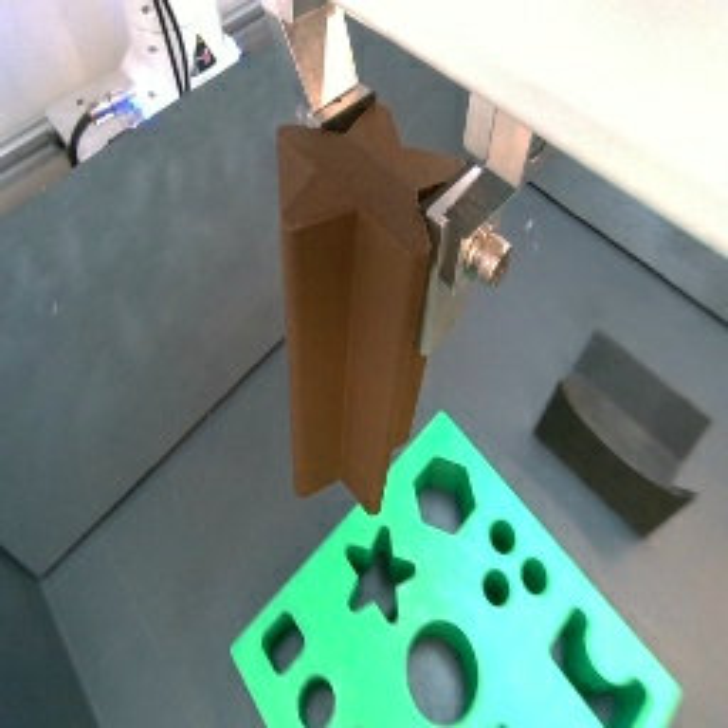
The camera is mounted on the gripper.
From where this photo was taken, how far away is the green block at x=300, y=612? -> Its depth is about 33.5 cm.
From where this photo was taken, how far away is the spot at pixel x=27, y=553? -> Its depth is about 38.3 cm.
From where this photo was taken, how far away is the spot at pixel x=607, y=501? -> Its depth is about 41.4 cm.
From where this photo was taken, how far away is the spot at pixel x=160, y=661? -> Its depth is about 36.7 cm.
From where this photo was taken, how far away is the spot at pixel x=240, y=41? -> Its depth is about 78.8 cm.
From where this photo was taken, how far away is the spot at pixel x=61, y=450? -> Its depth is about 38.9 cm.
